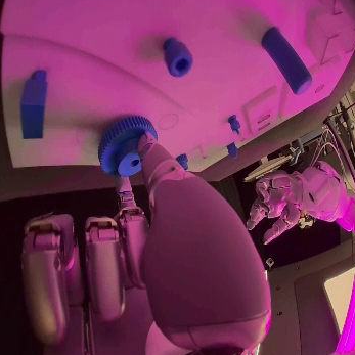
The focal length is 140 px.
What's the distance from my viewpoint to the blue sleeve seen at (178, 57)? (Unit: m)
About 0.057 m.
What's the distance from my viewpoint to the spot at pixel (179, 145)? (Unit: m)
About 0.206 m.
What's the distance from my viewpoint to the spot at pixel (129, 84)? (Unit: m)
About 0.088 m.
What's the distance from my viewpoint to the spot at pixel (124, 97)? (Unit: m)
About 0.096 m.
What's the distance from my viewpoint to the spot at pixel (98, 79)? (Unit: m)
About 0.073 m.
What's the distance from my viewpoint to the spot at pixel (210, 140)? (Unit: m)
About 0.233 m.
